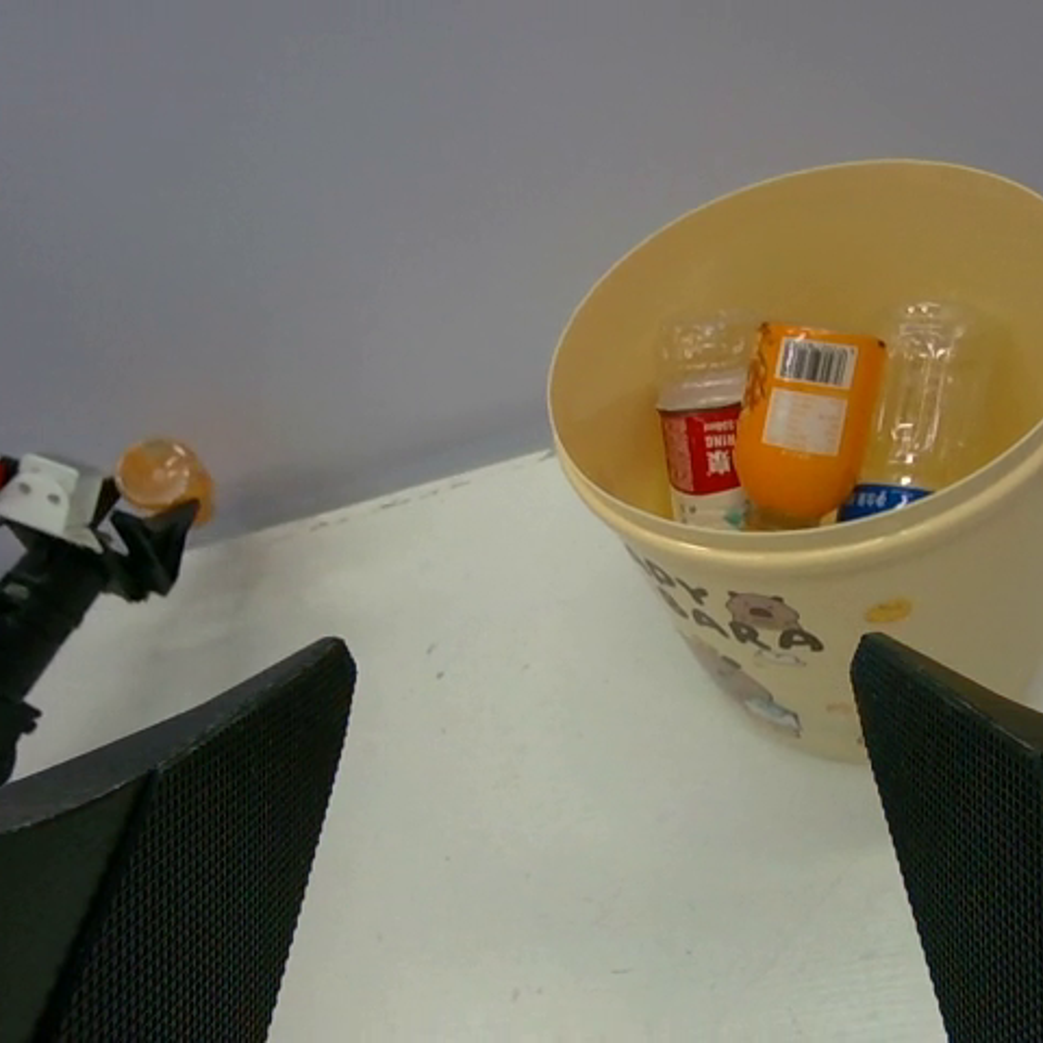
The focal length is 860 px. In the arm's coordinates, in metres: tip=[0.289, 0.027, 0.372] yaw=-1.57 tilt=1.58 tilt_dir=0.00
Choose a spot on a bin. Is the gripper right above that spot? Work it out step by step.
Bin: at (922, 609)
Where the gripper would land: (871, 1026)
Error right in the picture ~ 0.064 m
Error up in the picture ~ 0.116 m
Picture right, in the arm's axes = (cos(yaw), sin(yaw)) = (cos(-1.57), sin(-1.57)) = (0.001, -1.000)
Picture up, in the arm's axes = (-sin(yaw), cos(yaw)) = (1.000, 0.001)
Move = error right * picture right + error up * picture up = 0.064 * (0.001, -1.000) + 0.116 * (1.000, 0.001) = (0.116, -0.064) m
Target = tip + move = (0.289, 0.027) + (0.116, -0.064) = (0.405, -0.037) m
Distance to move = sqrt(0.116**2 + (-0.064)**2) = 0.132 m
Lined up (within 0.02 m)? 0.132 >= 0.02, so no
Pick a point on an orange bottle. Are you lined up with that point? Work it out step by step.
Orange bottle: at (800, 424)
Where the gripper would land: (871, 1026)
Error right in the picture ~ 0.032 m (measured in the arm's xy plane; from this camera angle, the point appears left of the landing spot)
Error up in the picture ~ 0.211 m
Picture right, in the arm's axes = (cos(yaw), sin(yaw)) = (cos(-1.57), sin(-1.57)) = (0.001, -1.000)
Picture up, in the arm's axes = (-sin(yaw), cos(yaw)) = (1.000, 0.001)
Move = error right * picture right + error up * picture up = 0.032 * (0.001, -1.000) + 0.211 * (1.000, 0.001) = (0.211, -0.032) m
Target = tip + move = (0.289, 0.027) + (0.211, -0.032) = (0.500, -0.005) m
Distance to move = sqrt(0.211**2 + (-0.032)**2) = 0.213 m
Lined up (within 0.02 m)? 0.213 >= 0.02, so no
